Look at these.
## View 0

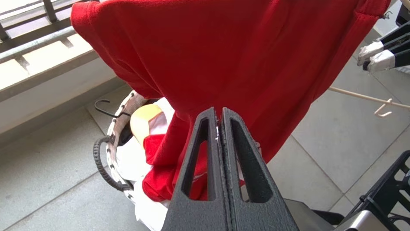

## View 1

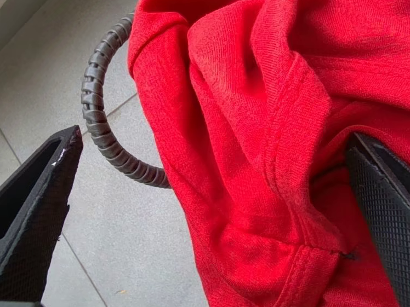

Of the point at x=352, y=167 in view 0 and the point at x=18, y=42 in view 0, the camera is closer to the point at x=18, y=42 in view 0.
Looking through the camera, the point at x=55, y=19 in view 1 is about 659 mm away.
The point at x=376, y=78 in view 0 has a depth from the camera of 1442 mm.
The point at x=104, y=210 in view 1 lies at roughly 728 mm from the camera.
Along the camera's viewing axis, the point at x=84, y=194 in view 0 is 894 mm out.
